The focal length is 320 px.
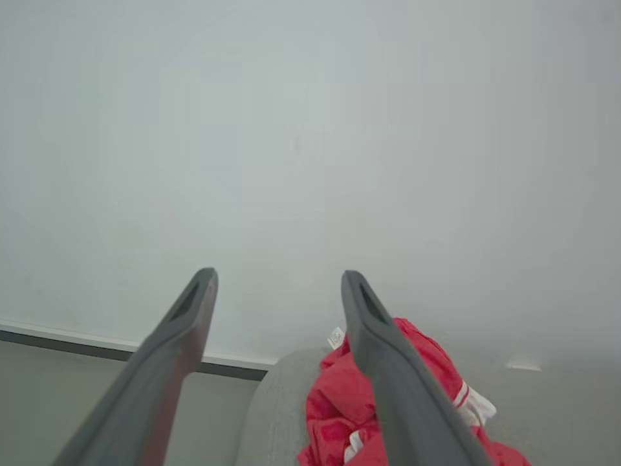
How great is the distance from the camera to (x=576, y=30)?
19.70 inches

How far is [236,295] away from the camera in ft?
2.271

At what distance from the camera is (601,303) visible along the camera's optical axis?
688mm

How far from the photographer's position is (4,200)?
60.2 cm

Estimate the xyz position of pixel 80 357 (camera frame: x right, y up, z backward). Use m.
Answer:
(-0.618, -0.333, -0.758)

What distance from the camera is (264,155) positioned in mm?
576

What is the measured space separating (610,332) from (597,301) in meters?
0.106

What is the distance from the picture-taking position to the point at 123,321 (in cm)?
72.4

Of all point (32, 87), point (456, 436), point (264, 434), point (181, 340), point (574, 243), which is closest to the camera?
point (456, 436)

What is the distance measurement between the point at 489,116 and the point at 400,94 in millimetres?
152

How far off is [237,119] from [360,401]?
476mm

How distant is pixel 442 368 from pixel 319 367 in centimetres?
17.4

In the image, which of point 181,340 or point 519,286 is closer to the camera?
point 181,340

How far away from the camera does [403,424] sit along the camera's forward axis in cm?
6.2

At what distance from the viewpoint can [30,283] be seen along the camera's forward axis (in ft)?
2.228

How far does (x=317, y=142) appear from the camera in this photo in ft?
1.861

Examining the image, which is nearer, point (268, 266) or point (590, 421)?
point (590, 421)

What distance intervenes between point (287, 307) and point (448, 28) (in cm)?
57.6

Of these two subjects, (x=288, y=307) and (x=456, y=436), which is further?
(x=288, y=307)

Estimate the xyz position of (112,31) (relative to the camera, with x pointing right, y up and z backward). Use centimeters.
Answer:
(-32.1, 32.8, -49.7)

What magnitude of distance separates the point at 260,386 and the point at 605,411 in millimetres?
457

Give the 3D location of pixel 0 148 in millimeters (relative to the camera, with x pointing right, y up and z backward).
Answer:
(-610, 170, -562)

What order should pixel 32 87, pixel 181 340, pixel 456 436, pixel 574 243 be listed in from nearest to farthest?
pixel 456 436
pixel 181 340
pixel 32 87
pixel 574 243
